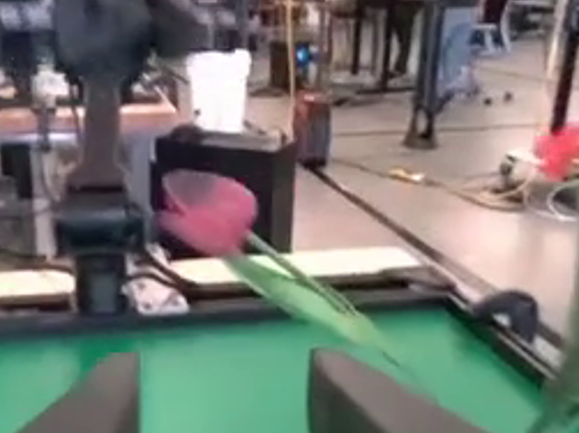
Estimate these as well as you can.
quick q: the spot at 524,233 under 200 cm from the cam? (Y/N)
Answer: N.
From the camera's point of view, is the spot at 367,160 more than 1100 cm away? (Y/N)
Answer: N.
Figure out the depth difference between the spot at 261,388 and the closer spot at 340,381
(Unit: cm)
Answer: 57.9 cm.
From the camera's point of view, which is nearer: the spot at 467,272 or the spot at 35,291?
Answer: The spot at 35,291.
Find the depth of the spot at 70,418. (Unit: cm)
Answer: 7.7 cm.
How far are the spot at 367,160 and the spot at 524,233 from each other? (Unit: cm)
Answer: 135.0 cm.
